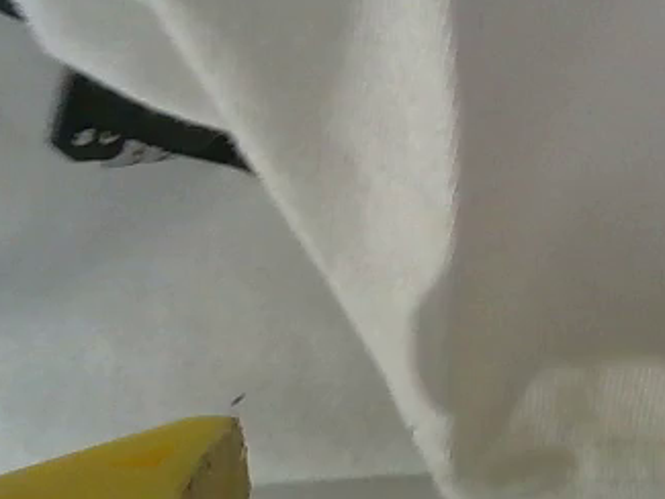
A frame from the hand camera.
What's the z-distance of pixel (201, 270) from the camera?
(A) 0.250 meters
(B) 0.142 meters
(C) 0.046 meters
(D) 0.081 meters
B
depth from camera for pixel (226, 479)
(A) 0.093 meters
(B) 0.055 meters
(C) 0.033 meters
A
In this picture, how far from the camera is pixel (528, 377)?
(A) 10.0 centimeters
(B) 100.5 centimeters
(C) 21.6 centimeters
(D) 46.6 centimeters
A
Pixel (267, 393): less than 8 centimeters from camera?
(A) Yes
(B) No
B
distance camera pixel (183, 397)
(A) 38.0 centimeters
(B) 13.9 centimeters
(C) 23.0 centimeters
B
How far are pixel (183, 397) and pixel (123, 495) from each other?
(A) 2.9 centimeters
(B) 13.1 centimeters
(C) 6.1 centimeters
C
